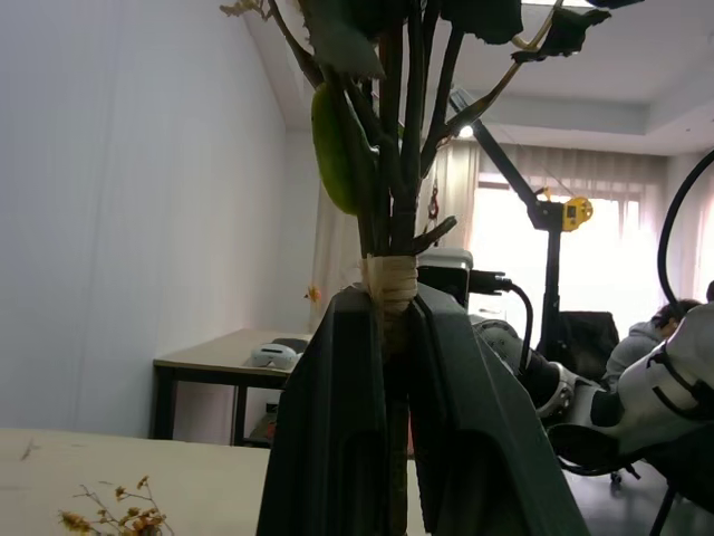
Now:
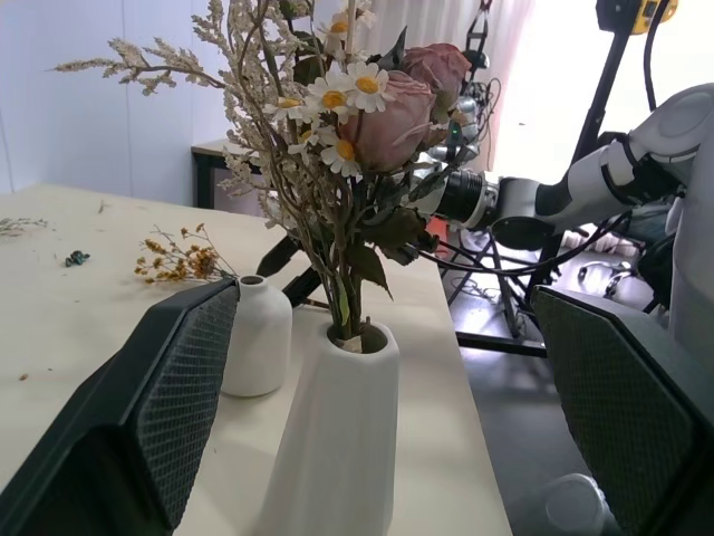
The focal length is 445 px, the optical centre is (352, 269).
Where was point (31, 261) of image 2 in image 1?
out of view
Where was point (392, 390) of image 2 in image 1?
out of view
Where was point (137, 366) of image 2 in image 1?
on the gripper
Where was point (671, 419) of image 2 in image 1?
on the gripper
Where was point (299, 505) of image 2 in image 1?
out of view
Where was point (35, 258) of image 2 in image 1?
out of view
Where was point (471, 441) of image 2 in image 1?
out of view
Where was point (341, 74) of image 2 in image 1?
moved
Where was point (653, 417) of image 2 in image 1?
on the gripper
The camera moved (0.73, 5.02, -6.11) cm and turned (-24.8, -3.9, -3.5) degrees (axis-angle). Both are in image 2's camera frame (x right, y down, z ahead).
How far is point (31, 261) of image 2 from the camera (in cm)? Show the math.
Match in image 1: out of view, so can't triangulate
Depth: about 57.4 cm
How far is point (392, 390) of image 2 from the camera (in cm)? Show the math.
Match in image 1: out of view, so can't triangulate
Depth: about 21.4 cm
